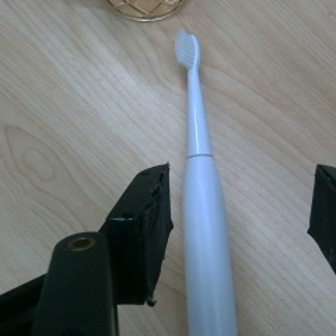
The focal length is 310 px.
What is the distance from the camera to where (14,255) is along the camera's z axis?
0.608ft

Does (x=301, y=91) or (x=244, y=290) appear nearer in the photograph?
(x=244, y=290)

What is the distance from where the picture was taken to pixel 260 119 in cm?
18.9

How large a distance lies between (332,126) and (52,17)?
0.201 metres

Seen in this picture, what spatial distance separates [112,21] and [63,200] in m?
0.123

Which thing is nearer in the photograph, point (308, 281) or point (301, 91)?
point (308, 281)

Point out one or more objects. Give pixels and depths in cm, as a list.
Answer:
- handle (206,224): 16.1 cm

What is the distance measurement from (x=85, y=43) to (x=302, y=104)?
0.149 m

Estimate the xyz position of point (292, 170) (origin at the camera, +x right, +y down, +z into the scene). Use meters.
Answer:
(0.077, 0.001, 0.180)

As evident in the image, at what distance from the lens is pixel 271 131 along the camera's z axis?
0.187 metres

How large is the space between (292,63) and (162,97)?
0.090 meters

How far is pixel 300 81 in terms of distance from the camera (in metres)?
0.192

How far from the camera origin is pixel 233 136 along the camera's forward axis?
189 millimetres

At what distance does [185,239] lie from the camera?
164 millimetres

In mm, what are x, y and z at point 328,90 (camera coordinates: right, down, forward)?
(107, -52, 189)

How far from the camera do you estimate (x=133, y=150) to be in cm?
19.2

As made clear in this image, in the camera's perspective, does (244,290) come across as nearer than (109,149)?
Yes

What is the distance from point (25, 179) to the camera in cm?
19.5
